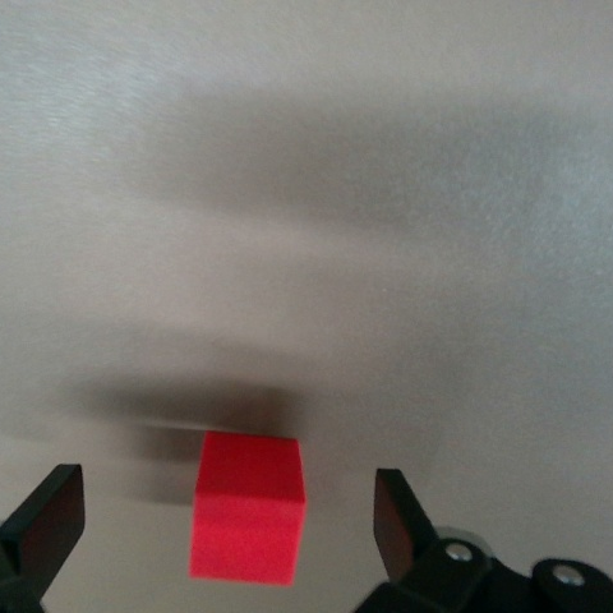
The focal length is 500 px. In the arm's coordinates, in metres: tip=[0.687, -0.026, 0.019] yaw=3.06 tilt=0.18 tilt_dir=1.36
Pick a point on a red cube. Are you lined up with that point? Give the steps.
Red cube: pixel (250, 521)
Going straight down, the gripper lands at: (229, 499)
Offset right in the image ≈ 0.008 m
Offset up in the image ≈ 0.002 m
Image right, in the arm's axes = (cos(yaw), sin(yaw)) = (cos(3.06), sin(3.06)) = (-0.997, 0.082)
Image up, in the arm's axes = (-sin(yaw), cos(yaw)) = (-0.082, -0.997)
Move = offset right * image right + offset up * image up = 0.008 * (-0.997, 0.082) + 0.002 * (-0.082, -0.997) = (-0.008, -0.001) m
New position = tip + move = (0.687, -0.026) + (-0.008, -0.001) = (0.679, -0.027) m
Distance to move = sqrt((-0.008)^2 + (-0.001)^2) = 0.008 m
Lined up (within 0.02 m)? 0.008 < 0.02, so yes
